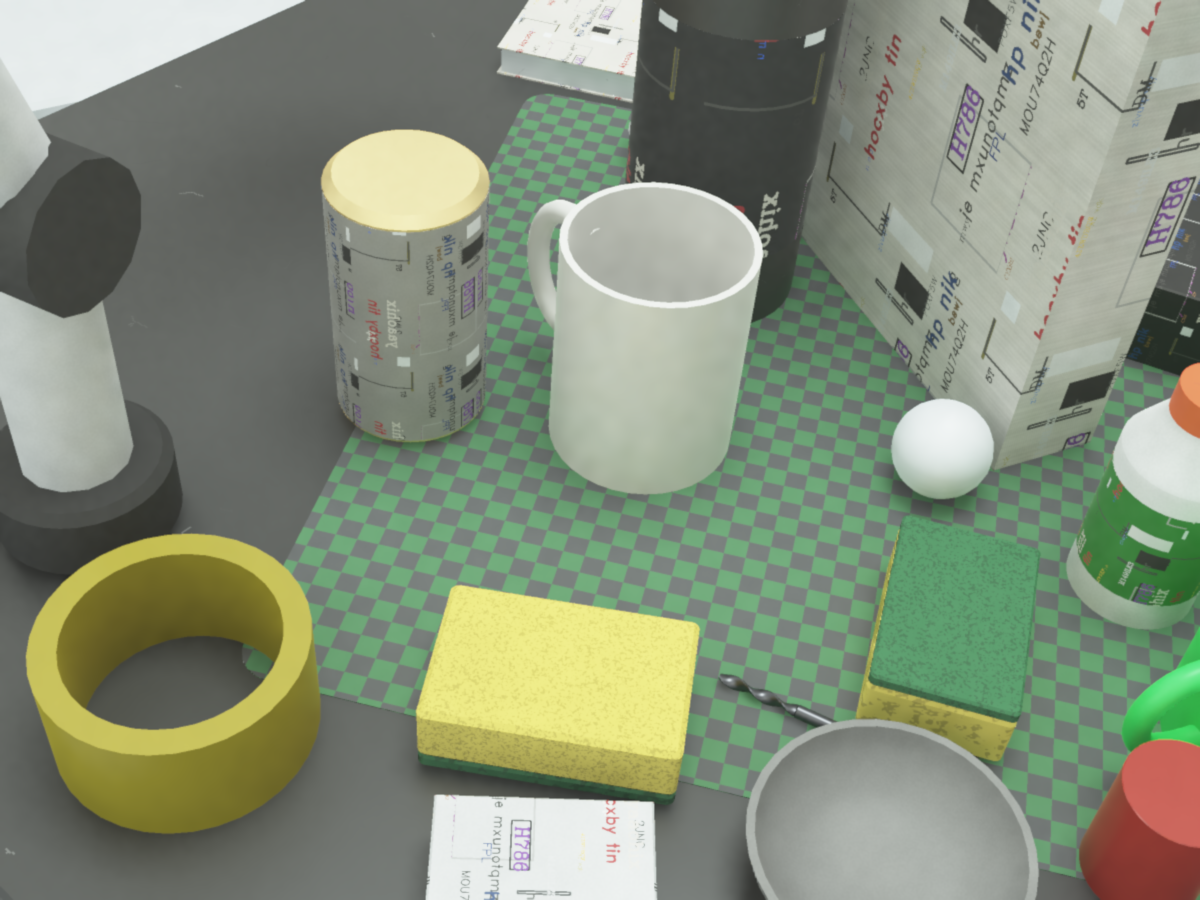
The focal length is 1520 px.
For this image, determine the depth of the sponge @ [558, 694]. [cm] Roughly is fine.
54 cm

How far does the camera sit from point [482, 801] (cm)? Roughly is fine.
51 cm

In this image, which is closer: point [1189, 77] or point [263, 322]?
point [1189, 77]

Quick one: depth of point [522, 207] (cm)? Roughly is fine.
79 cm

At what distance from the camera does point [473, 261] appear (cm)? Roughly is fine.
61 cm

